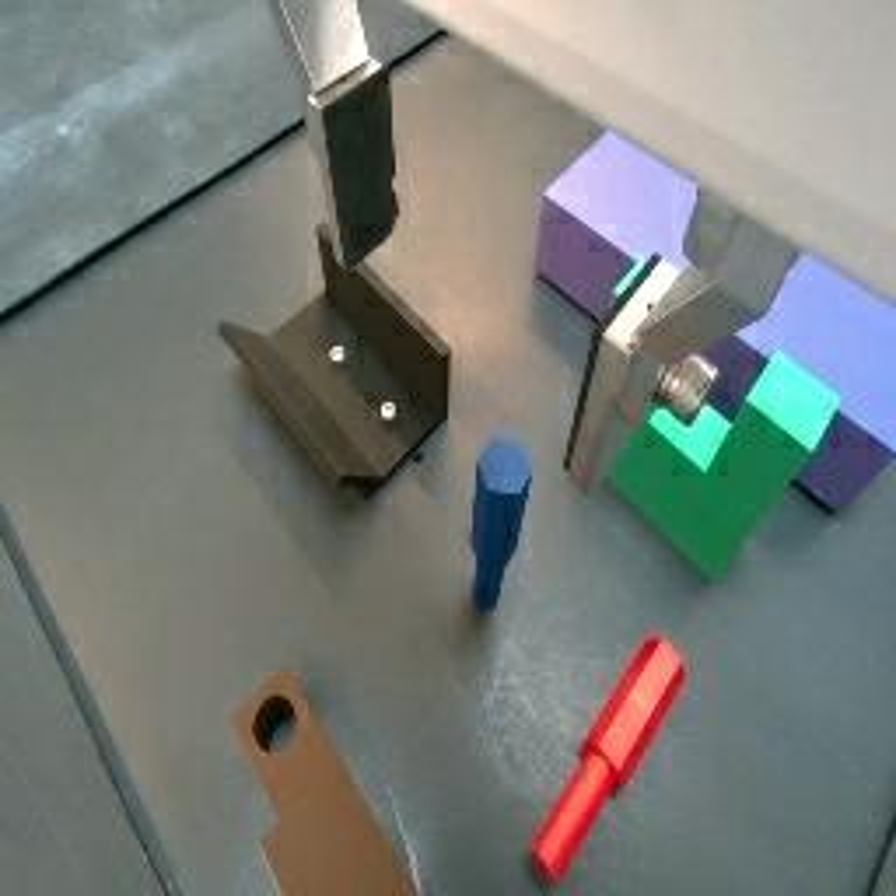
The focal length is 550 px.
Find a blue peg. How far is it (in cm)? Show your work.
Position in the image: (498, 519)
Endpoints: (474, 522), (519, 527)
Size in pixels = √((519 - 474)² + (527 - 522)²) = 45 px
Actual size ≈ 1.9 cm
Distance from the camera = focal length × actual size / size in pixels = 550 × 1.9 / 45 = 23.2 cm
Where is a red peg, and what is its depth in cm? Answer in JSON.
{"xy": [614, 757], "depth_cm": 24.6}
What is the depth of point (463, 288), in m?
0.403
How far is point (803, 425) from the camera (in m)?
0.228
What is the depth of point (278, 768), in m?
0.235
